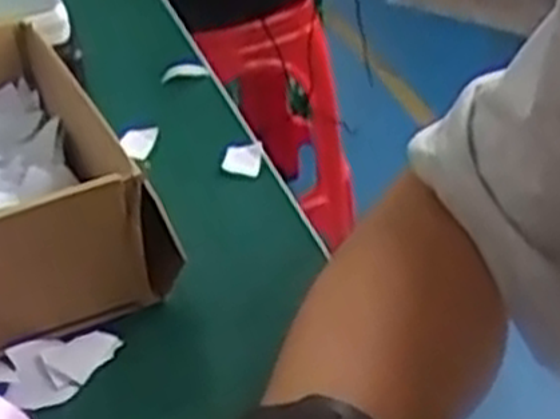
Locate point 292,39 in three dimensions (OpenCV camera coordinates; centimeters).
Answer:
(1.5, -24.6, 156.4)

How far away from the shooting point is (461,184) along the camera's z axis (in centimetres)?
41.5

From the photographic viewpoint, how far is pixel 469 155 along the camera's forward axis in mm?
412

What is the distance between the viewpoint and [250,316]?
48.9 cm

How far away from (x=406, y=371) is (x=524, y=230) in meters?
0.074

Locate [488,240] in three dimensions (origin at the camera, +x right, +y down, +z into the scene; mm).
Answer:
(81, 13, 419)

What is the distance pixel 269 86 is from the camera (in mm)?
1706

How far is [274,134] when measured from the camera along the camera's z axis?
1755 millimetres

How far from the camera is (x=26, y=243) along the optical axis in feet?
1.463

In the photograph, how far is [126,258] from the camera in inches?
18.71

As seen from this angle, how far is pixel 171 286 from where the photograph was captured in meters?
0.494

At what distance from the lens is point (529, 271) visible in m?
0.410

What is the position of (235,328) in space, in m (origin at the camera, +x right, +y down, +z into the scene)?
(-0.021, 0.056, 0.483)
